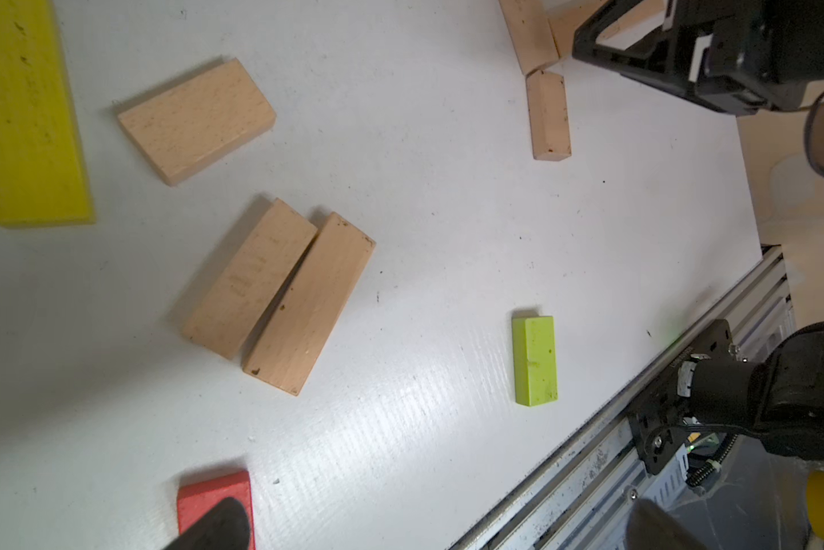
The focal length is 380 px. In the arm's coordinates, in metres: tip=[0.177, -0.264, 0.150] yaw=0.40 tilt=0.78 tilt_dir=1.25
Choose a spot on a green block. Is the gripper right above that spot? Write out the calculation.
Green block: pixel (533, 330)
Spot straight below the gripper: (304, 422)
Gap right in the picture ≈ 0.154 m
Gap up in the picture ≈ 0.046 m
Picture right, in the arm's axes = (cos(yaw), sin(yaw)) = (cos(0.40), sin(0.40)) = (0.921, 0.389)
Picture up, in the arm's axes = (-sin(yaw), cos(yaw)) = (-0.389, 0.921)
Move = gap right · picture right + gap up · picture up = 0.154 · (0.921, 0.389) + 0.046 · (-0.389, 0.921) = (0.124, 0.102) m
Target = tip + move = (0.177, -0.264) + (0.124, 0.102) = (0.301, -0.162) m
Length of the move = √(0.124² + 0.102²) = 0.161 m
Lined up (within 0.02 m)? 0.161 ≥ 0.02, so no
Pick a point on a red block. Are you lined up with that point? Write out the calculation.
Red block: pixel (197, 497)
Spot straight below the gripper: (304, 422)
Gap right in the picture ≈ -0.048 m
Gap up in the picture ≈ -0.023 m
Picture right, in the arm's axes = (cos(yaw), sin(yaw)) = (cos(0.40), sin(0.40)) = (0.921, 0.389)
Picture up, in the arm's axes = (-sin(yaw), cos(yaw)) = (-0.389, 0.921)
Move = gap right · picture right + gap up · picture up = -0.048 · (0.921, 0.389) + (-0.023) · (-0.389, 0.921) = (-0.035, -0.040) m
Target = tip + move = (0.177, -0.264) + (-0.035, -0.040) = (0.142, -0.304) m
Length of the move = √((-0.035)² + (-0.040)²) = 0.053 m
Lined up (within 0.02 m)? 0.053 ≥ 0.02, so no
